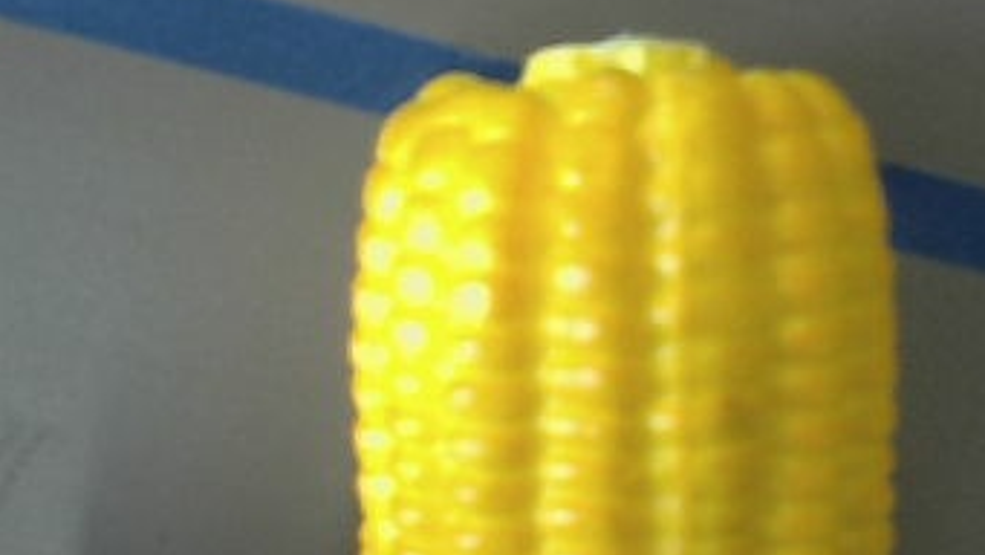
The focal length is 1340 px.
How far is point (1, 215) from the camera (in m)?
0.15
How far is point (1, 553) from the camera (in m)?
0.15
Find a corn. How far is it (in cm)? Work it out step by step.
Position in the image: (631, 466)
Opposite edges: (357, 473), (895, 468)
Size in pixels = √((895 - 357)² + (473 - 468)²) = 538 px
Actual size ≈ 5.0 cm
Depth = focal length · actual size / size in pixels = 1340 · 5.0 / 538 = 12.5 cm
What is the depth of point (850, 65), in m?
0.16
